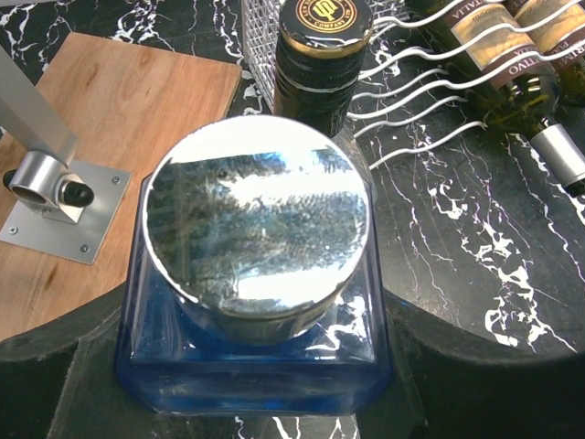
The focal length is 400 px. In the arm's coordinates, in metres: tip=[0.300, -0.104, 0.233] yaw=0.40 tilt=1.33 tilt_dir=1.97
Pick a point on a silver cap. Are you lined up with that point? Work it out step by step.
Silver cap: at (265, 229)
Spot straight below the gripper: (255, 270)
Offset right in the picture ≈ 0.003 m
Offset up in the picture ≈ -0.020 m, ignoring height (the point only appears above the landing spot because of the viewpoint)
Picture right, in the arm's axes = (cos(yaw), sin(yaw)) = (cos(0.40), sin(0.40)) = (0.921, 0.389)
Picture up, in the arm's axes = (-sin(yaw), cos(yaw)) = (-0.389, 0.921)
Move = offset right * picture right + offset up * picture up = 0.003 * (0.921, 0.389) + (-0.020) * (-0.389, 0.921) = (0.011, -0.017) m
New position = tip + move = (0.300, -0.104) + (0.011, -0.017) = (0.311, -0.121) m
Length of the move = sqrt(0.011^2 + (-0.017)^2) = 0.02025 m
Lined up (within 0.02 m)? 0.02025 >= 0.02, so no
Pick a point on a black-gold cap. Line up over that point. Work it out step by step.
Black-gold cap: at (320, 50)
Spot straight below the gripper: (255, 270)
Offset right in the picture ≈ 0.019 m
Offset up in the picture ≈ 0.046 m
Picture right, in the arm's axes = (cos(yaw), sin(yaw)) = (cos(0.40), sin(0.40)) = (0.921, 0.389)
Picture up, in the arm's axes = (-sin(yaw), cos(yaw)) = (-0.389, 0.921)
Move = offset right * picture right + offset up * picture up = 0.019 * (0.921, 0.389) + 0.046 * (-0.389, 0.921) = (0.000, 0.050) m
New position = tip + move = (0.300, -0.104) + (0.000, 0.050) = (0.300, -0.054) m
Length of the move = sqrt(0.000^2 + 0.050^2) = 0.050 m
Already lined up (within 0.02 m)? 0.050 >= 0.02, so no
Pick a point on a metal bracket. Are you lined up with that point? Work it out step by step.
Metal bracket: at (50, 187)
Spot straight below the gripper: (255, 270)
Offset right in the picture ≈ -0.174 m
Offset up in the picture ≈ 0.120 m
Picture right, in the arm's axes = (cos(yaw), sin(yaw)) = (cos(0.40), sin(0.40)) = (0.921, 0.389)
Picture up, in the arm's axes = (-sin(yaw), cos(yaw)) = (-0.389, 0.921)
Move = offset right * picture right + offset up * picture up = -0.174 * (0.921, 0.389) + 0.120 * (-0.389, 0.921) = (-0.207, 0.043) m
New position = tip + move = (0.300, -0.104) + (-0.207, 0.043) = (0.093, -0.061) m
Length of the move = sqrt((-0.207)^2 + 0.043^2) = 0.211 m
Lined up (within 0.02 m)? 0.211 >= 0.02, so no
